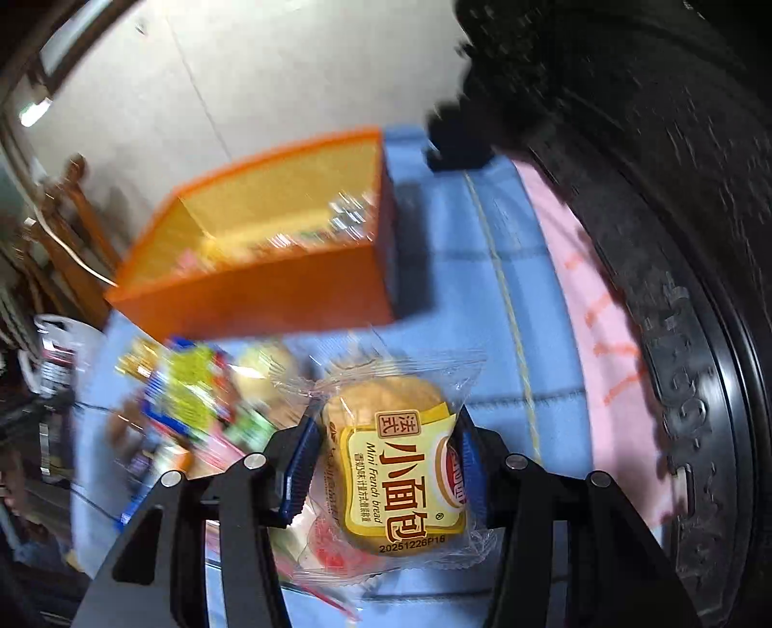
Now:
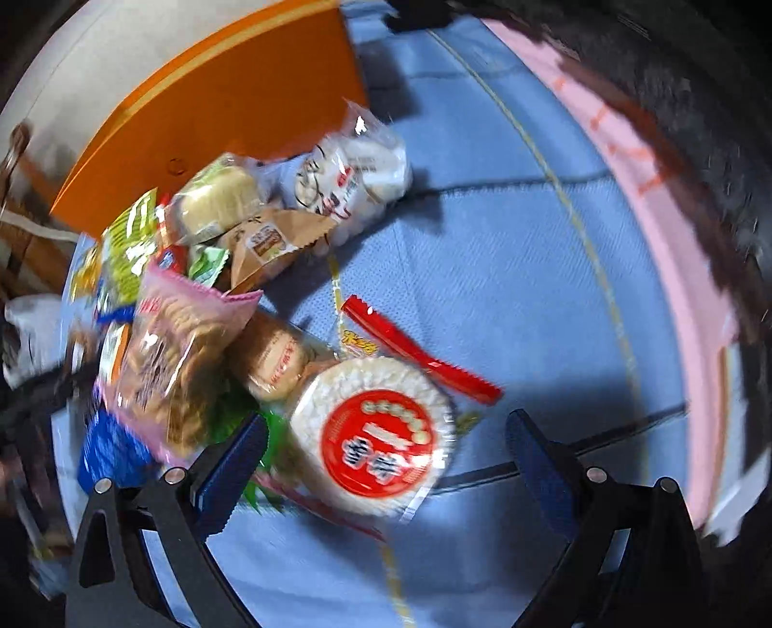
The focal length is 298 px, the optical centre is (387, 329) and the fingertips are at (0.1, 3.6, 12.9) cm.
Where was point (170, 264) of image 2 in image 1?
[225, 414]
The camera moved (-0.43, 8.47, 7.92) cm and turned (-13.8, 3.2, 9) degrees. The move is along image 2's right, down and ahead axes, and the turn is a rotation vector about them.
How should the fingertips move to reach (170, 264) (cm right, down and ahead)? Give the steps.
Match in image 1: (225, 414)
Lens distortion: too large to triangulate
Depth ≈ 15.4 cm
Right of the camera ≈ -14.2 cm
Down from the camera ≈ -4.3 cm
Offset = (right, down, depth) - fingertips = (-14.2, -4.3, 15.4) - (0.1, 3.6, 12.9) = (-14.3, -7.9, 2.5) cm
Between the fingers? no
